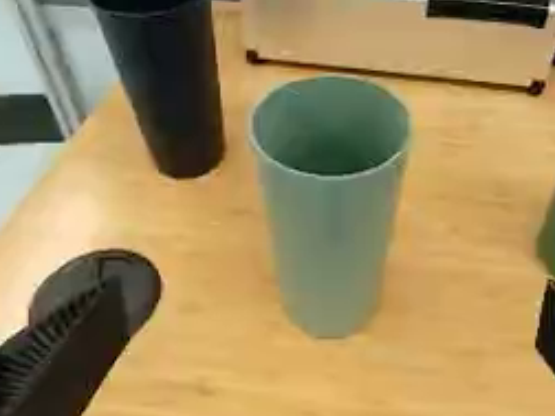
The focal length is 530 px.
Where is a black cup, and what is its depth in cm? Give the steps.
Location: (146, 51)
Edge pixels: (126, 87), (214, 53)
Size in the image = √((214 - 126)² + (87 - 53)²) = 94 px
Real size ≈ 7.4 cm
Distance = focal length × real size / size in the image = 530 × 7.4 / 94 = 41.7 cm
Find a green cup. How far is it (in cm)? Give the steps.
Location: (327, 135)
Edge pixels: (330, 78), (330, 337)
Size in the image = 337 - 78 = 259 px
Real size ≈ 17.6 cm
Distance = focal length × real size / size in the image = 530 × 17.6 / 259 = 36.0 cm
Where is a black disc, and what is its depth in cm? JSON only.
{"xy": [142, 282], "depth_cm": 40.0}
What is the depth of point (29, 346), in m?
0.14
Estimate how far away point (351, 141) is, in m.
0.34
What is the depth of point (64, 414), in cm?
14.0
